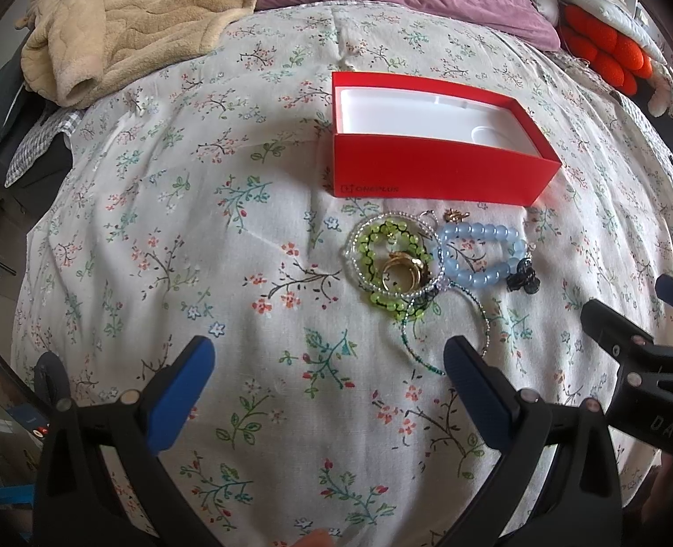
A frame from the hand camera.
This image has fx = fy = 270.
[INFO] Distance (the spot at x=427, y=191, the spot at x=438, y=337) (metres): 0.103
[INFO] 3D dist the spot at x=392, y=344 to the spot at x=258, y=223 (metres): 0.117
[INFO] estimated depth of the spot at x=361, y=449 (metres): 0.124
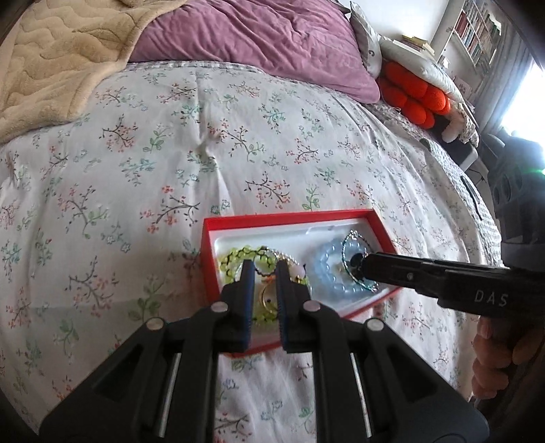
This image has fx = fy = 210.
[INFO] Distance (the spot at x=354, y=348, the spot at x=232, y=373) (metres): 0.113
[INFO] 3D dist the spot at x=304, y=169 to the spot at x=173, y=307 (metres): 0.236
[INFO] estimated depth of the spot at x=118, y=132 (metres): 0.211
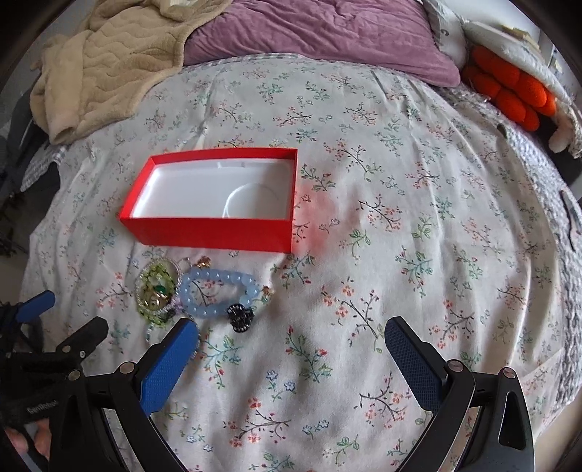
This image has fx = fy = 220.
[INFO] Distance (the spot at x=383, y=381, the spot at x=322, y=274) (metres): 0.116
[INFO] 3D dist the spot at x=141, y=279 to the spot at x=442, y=113 (metres): 0.549
[INFO] estimated depth of the spot at x=322, y=274 (metres): 0.206
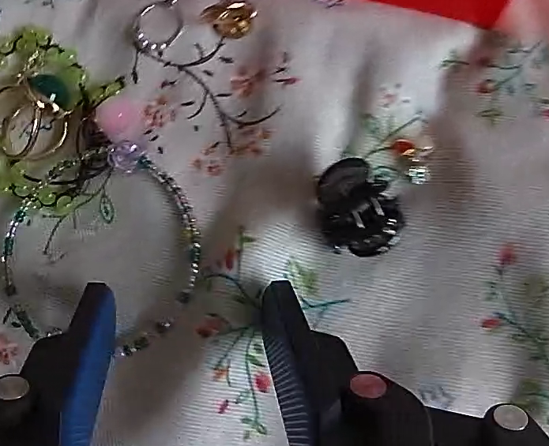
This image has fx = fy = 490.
[INFO] Distance (the spot at x=460, y=143, the spot at x=430, y=295) (metres): 0.045
[INFO] 3D dist the spot at x=291, y=73 to the spot at x=150, y=252 (metres): 0.066
[INFO] estimated depth of the spot at x=430, y=295 (metres): 0.130
